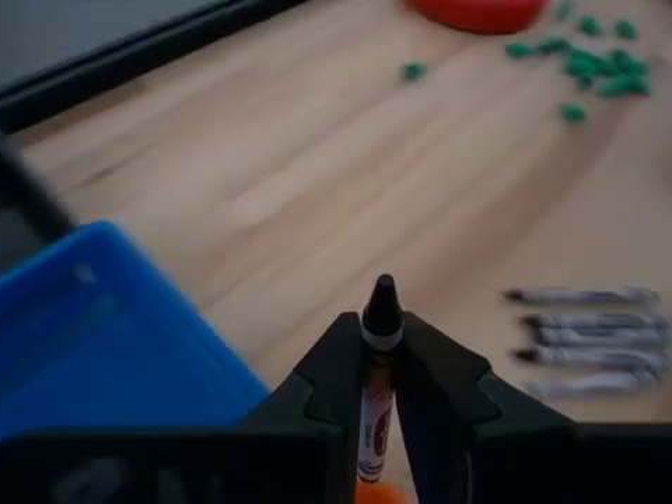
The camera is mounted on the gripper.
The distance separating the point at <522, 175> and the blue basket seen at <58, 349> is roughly 29.6cm.
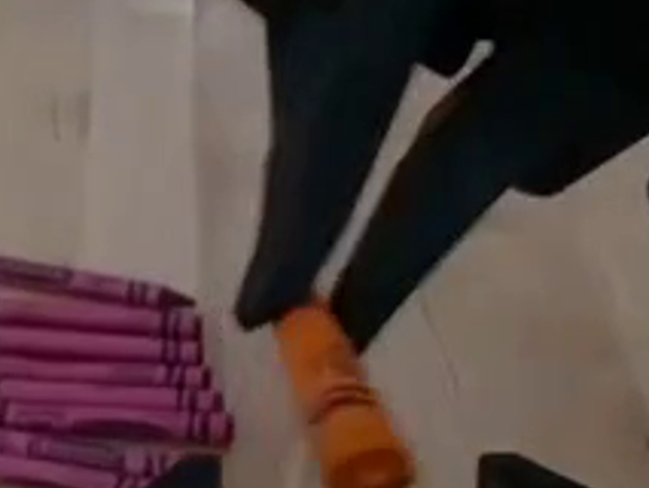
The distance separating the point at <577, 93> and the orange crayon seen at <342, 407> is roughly 8.2cm.
